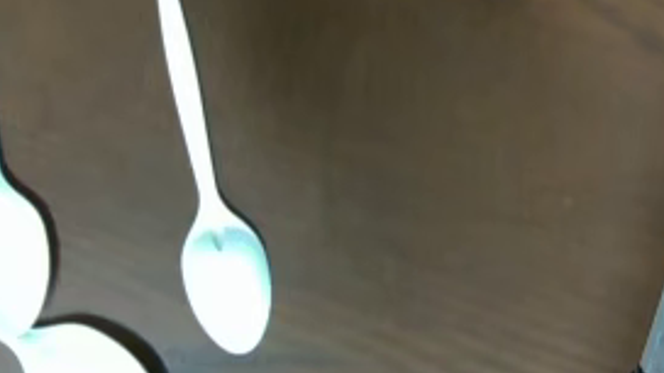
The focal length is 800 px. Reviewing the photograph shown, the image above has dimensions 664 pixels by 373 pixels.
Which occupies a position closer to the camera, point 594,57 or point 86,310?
point 86,310

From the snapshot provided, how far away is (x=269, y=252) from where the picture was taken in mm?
358

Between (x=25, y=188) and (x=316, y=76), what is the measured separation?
0.14 metres

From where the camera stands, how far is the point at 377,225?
0.36 meters

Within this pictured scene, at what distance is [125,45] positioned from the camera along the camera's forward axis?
35.5 cm

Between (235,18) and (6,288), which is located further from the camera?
(235,18)

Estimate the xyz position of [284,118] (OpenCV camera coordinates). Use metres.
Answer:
(-0.022, -0.032, 0.363)

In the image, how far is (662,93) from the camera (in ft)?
1.27

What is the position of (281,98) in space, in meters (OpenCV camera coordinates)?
(-0.023, -0.041, 0.363)

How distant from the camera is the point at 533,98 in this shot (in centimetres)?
37.9

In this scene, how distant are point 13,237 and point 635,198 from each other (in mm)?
285

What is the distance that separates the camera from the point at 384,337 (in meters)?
0.36

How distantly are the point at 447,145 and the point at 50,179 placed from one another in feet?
0.59

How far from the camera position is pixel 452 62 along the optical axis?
37.5 centimetres

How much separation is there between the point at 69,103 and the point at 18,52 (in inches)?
1.30

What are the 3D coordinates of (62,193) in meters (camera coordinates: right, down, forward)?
(-0.120, 0.003, 0.347)

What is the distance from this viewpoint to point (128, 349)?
34.7cm

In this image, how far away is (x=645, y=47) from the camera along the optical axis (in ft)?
1.27

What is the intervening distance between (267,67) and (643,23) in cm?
18.5

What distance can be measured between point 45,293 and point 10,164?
59 millimetres
